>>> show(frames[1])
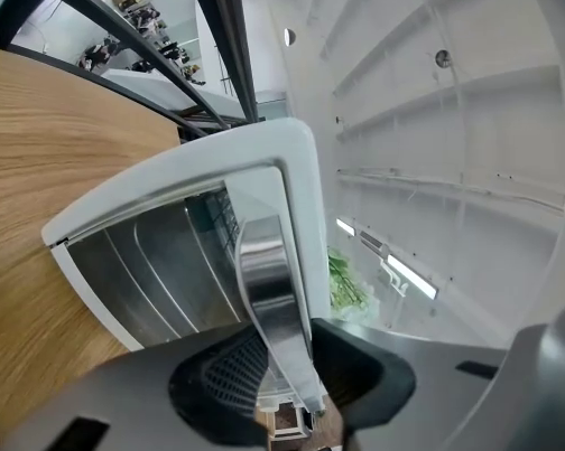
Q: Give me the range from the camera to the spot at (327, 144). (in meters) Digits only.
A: 5.85
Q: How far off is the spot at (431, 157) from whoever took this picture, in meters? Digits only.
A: 2.19
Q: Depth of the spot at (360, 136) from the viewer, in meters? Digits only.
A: 4.26
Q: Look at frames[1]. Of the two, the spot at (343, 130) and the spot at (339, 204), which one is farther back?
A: spot at (339, 204)
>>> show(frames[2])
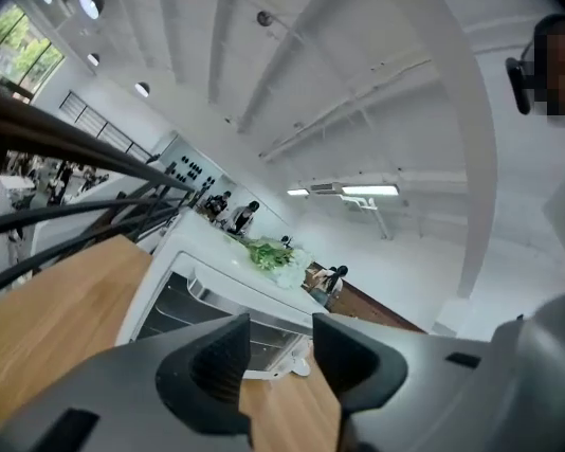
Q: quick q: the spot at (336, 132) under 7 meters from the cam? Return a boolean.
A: True
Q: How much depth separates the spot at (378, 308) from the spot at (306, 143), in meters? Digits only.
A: 0.94
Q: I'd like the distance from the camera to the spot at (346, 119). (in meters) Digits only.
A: 2.51
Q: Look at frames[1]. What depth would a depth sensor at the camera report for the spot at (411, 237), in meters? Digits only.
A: 2.94
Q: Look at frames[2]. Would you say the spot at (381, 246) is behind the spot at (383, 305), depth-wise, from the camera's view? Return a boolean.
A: True
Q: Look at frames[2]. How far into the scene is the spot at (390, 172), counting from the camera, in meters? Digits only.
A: 2.68
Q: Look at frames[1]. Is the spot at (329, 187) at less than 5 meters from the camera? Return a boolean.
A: False
